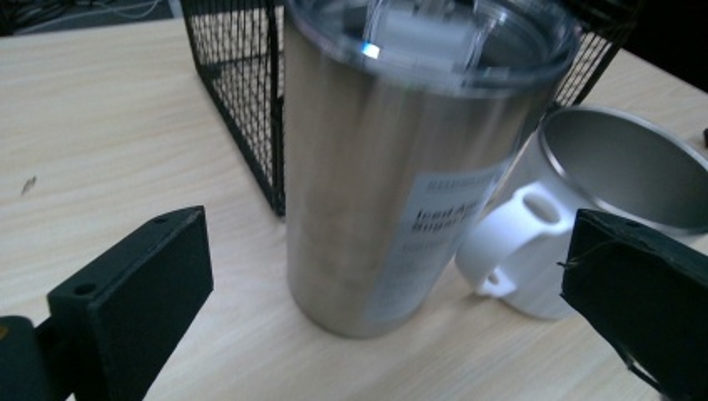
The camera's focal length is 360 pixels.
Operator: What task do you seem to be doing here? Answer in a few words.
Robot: Grasping a tumbler
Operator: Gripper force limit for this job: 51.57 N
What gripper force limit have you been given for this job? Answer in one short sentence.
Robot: The gripper force limit is 51.57 N.
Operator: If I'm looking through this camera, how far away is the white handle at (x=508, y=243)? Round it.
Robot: Around 15 centimetres.
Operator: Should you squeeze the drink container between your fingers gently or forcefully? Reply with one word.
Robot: Gently
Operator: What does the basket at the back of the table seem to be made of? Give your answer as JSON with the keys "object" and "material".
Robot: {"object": "basket", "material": "metal mesh"}
